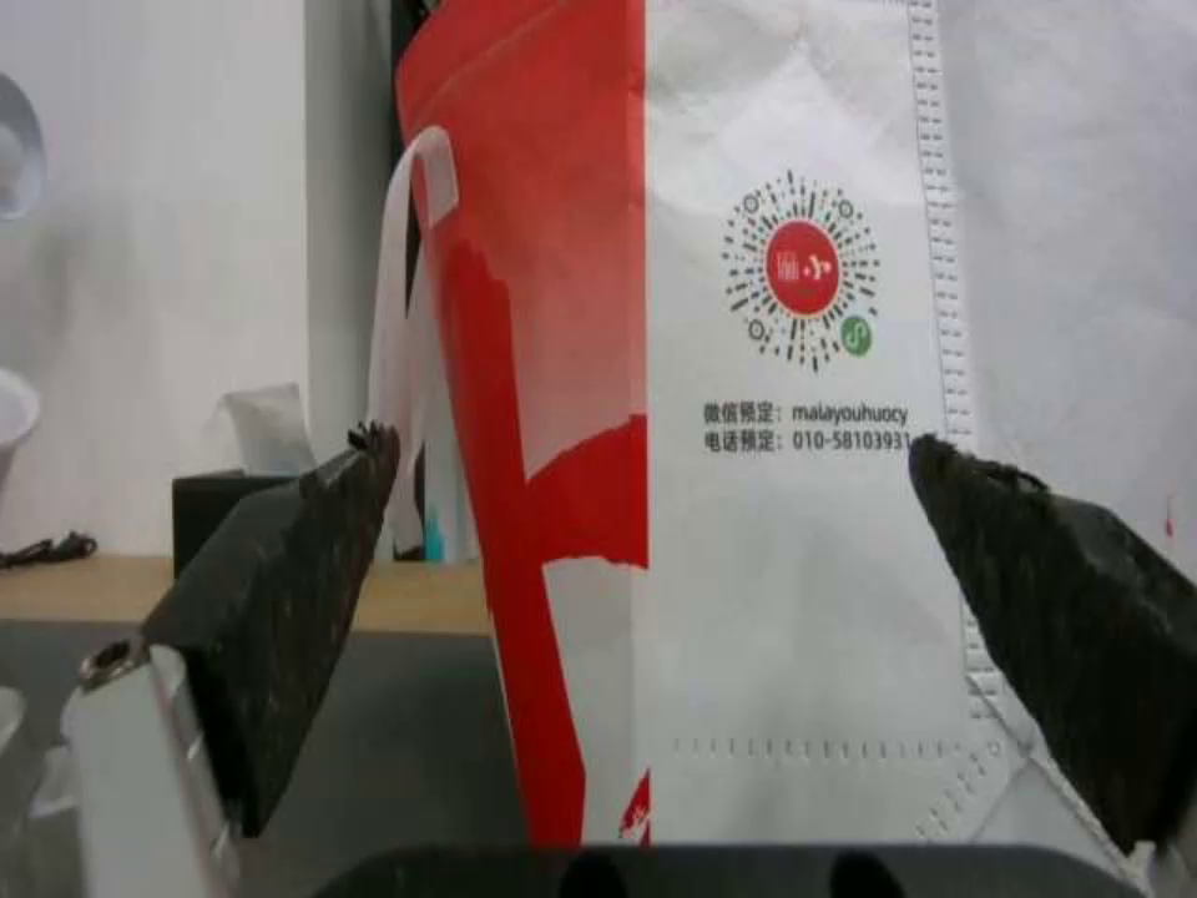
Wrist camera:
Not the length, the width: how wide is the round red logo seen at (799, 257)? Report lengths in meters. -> 0.022 meters.
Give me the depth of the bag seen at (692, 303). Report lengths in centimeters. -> 17.9 centimeters.
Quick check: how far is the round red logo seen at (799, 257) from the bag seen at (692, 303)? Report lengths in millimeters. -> 34 millimeters.
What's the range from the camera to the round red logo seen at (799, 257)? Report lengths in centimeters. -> 18.1 centimeters.
